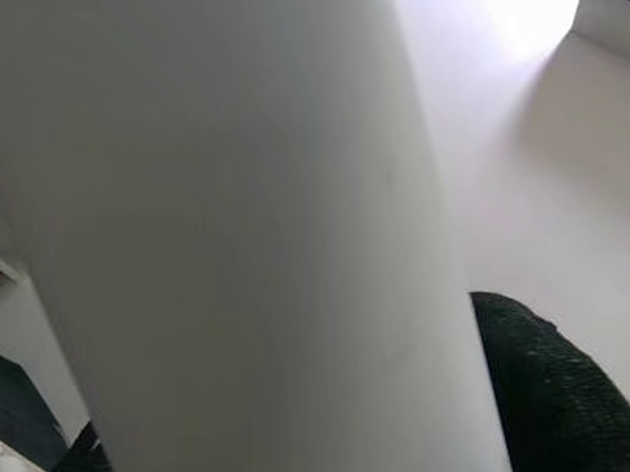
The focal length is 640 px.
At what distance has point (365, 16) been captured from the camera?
0.062m

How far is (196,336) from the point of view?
0.060 m

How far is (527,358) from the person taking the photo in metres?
0.071

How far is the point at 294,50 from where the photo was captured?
0.057 m

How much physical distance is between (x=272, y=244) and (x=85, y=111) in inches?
0.80

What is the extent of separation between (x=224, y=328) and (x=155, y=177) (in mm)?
15

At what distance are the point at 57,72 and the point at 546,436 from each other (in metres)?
0.058

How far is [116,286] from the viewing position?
0.060 m

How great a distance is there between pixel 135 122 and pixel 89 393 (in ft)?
0.092

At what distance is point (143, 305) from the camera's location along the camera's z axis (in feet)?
0.197

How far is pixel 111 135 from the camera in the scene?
5.7 centimetres

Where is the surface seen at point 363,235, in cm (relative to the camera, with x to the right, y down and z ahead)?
(0.5, 0.0, 6.1)

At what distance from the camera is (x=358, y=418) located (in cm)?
5.8

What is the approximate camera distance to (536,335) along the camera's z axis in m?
0.077

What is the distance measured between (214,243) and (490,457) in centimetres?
3.2

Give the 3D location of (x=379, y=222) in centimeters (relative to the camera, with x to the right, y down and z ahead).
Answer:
(0.6, -0.1, 6.2)

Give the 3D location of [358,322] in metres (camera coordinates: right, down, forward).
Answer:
(0.004, 0.008, 0.061)
